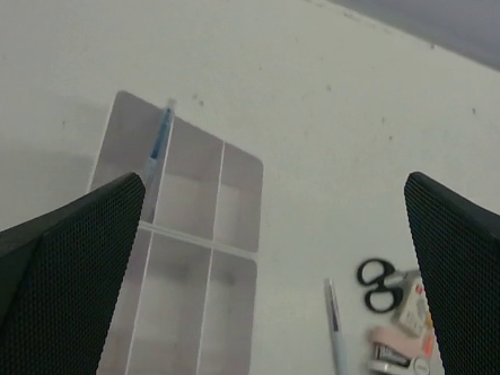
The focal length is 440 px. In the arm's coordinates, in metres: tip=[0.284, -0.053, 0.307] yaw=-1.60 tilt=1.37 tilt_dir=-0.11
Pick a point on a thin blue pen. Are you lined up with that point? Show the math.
Thin blue pen: pixel (159, 137)
Spot straight below the gripper: (152, 309)
Offset right in the picture: about -0.024 m
Offset up in the picture: about 0.114 m
Picture right, in the arm's axes = (cos(yaw), sin(yaw)) = (cos(-1.60), sin(-1.60)) = (-0.029, -1.000)
Picture up, in the arm's axes = (-sin(yaw), cos(yaw)) = (1.000, -0.029)
Move = offset right * picture right + offset up * picture up = -0.024 * (-0.029, -1.000) + 0.114 * (1.000, -0.029) = (0.115, 0.021) m
Target = tip + move = (0.284, -0.053) + (0.115, 0.021) = (0.399, -0.032) m
Length of the move = sqrt(0.115^2 + 0.021^2) = 0.117 m
Lined up (within 0.02 m)? 0.117 >= 0.02, so no
